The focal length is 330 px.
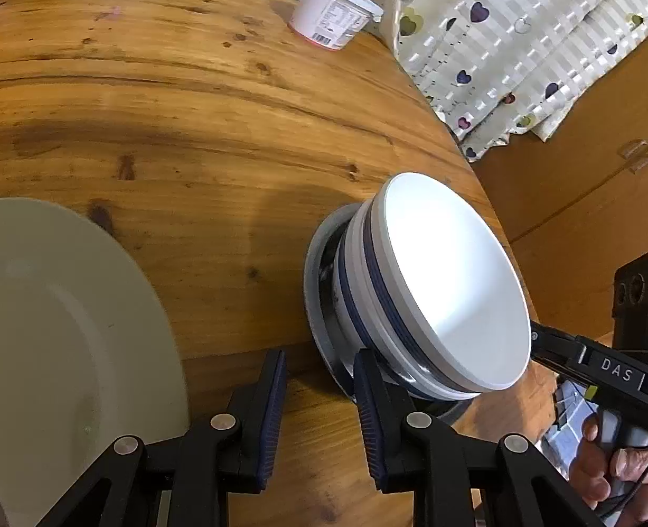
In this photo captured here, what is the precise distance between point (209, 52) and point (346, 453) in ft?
1.092

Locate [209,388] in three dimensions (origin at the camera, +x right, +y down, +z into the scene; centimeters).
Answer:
(-5.1, 5.5, 13.0)

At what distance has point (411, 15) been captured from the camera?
0.567 meters

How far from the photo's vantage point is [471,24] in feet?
2.044

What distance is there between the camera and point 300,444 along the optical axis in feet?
0.455

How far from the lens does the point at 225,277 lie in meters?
0.159

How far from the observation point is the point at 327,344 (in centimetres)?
13.5

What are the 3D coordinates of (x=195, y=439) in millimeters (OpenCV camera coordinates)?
(-32, 44, 68)

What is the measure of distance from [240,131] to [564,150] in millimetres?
1017

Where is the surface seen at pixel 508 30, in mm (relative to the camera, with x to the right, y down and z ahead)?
(512, -648, 614)

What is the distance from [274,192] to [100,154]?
0.371 feet

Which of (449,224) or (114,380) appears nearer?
(114,380)

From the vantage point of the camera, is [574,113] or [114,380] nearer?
[114,380]

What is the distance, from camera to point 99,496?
4.6 centimetres

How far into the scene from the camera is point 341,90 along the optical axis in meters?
0.330

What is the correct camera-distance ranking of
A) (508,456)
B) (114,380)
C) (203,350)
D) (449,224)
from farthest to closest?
(449,224), (203,350), (114,380), (508,456)

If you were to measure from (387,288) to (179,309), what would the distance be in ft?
0.308

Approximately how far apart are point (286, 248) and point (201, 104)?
5.03 inches

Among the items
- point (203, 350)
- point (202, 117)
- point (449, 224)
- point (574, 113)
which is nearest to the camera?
point (203, 350)

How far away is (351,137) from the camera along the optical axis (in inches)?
11.26

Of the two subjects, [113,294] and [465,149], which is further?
[465,149]

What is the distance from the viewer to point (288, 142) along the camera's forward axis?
0.234m

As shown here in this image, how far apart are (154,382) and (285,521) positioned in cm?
9.2
